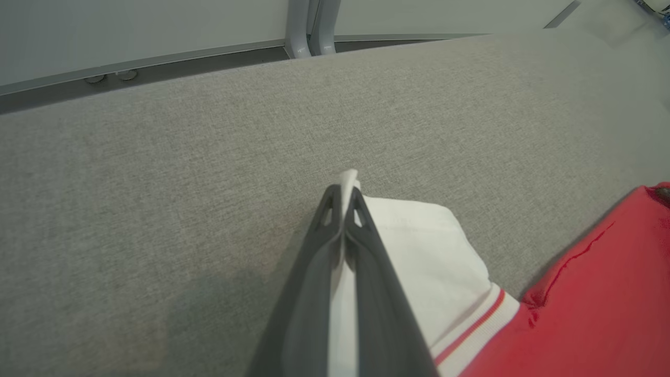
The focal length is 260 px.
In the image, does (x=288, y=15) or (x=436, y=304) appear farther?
(x=288, y=15)

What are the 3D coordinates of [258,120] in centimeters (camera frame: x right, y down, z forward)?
(-5.0, -3.9, 16.6)

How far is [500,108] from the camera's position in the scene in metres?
0.244

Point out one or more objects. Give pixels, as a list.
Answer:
- white sleeve [419,251]

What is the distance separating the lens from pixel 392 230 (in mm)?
147

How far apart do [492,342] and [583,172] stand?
210 millimetres

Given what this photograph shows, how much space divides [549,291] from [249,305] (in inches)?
7.48

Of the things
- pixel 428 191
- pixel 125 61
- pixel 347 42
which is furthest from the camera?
pixel 347 42

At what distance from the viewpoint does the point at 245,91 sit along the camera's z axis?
17.3 cm

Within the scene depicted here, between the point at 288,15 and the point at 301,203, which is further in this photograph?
the point at 288,15

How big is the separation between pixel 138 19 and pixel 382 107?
443 millimetres

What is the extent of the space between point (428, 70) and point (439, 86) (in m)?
0.021

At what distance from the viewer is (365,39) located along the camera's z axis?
25.08 inches

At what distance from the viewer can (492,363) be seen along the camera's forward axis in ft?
0.451

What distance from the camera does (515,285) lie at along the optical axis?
0.542ft

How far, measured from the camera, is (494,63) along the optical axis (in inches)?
11.22

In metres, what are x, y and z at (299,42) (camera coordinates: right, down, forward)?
(-0.079, -0.304, 0.559)

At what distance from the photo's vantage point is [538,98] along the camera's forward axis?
0.274 meters
